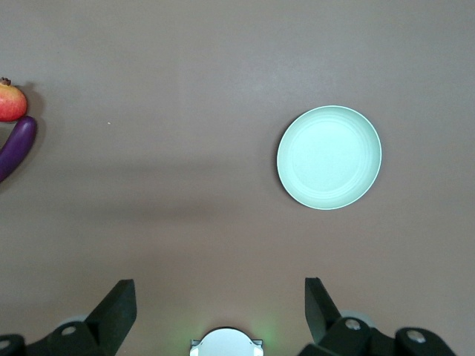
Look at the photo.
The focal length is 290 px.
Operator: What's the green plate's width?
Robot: 8.8 inches
